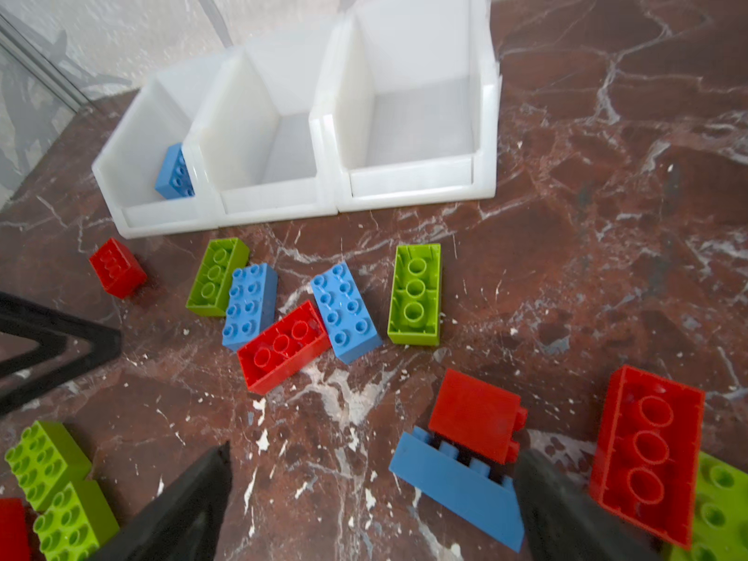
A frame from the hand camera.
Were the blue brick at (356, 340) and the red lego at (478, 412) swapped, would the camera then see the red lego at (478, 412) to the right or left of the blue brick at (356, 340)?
left
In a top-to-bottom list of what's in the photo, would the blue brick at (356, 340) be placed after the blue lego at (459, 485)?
no
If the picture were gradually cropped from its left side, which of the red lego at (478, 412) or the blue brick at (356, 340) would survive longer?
the red lego
